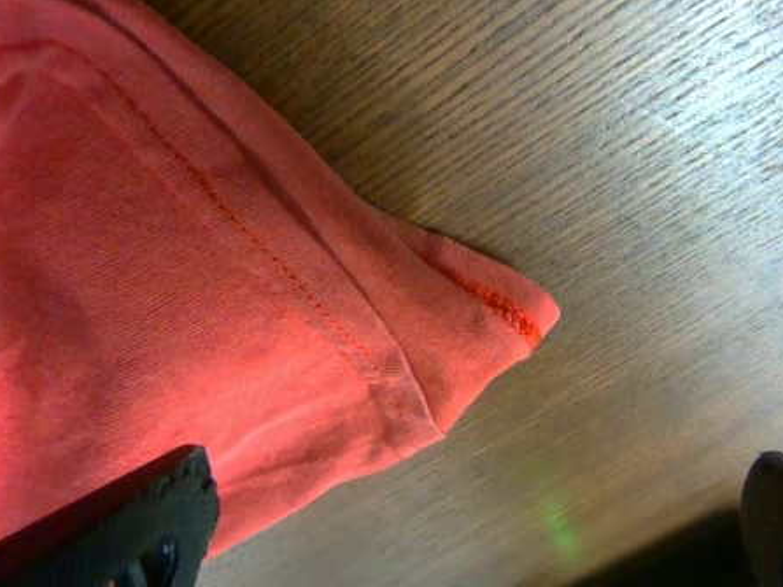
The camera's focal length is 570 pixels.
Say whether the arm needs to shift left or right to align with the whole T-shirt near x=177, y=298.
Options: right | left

left

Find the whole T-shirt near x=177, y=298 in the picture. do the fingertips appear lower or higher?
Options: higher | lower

lower

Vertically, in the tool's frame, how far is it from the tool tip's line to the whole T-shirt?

14 millimetres up

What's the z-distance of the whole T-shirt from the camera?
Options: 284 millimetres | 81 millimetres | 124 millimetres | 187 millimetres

124 millimetres

